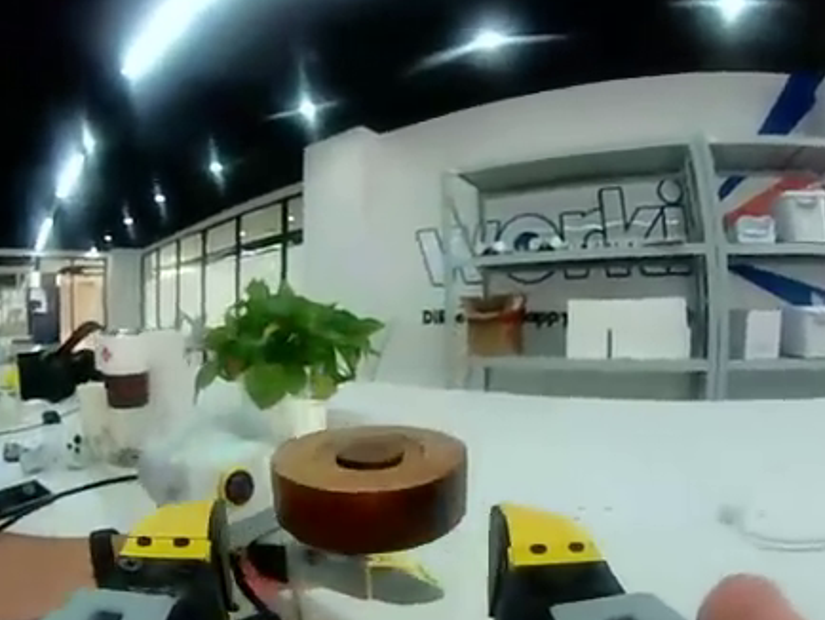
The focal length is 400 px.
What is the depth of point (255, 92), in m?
2.830
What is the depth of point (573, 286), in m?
2.326
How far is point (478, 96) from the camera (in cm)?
276.0
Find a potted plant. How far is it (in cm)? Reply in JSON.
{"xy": [287, 345], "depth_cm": 73.2}
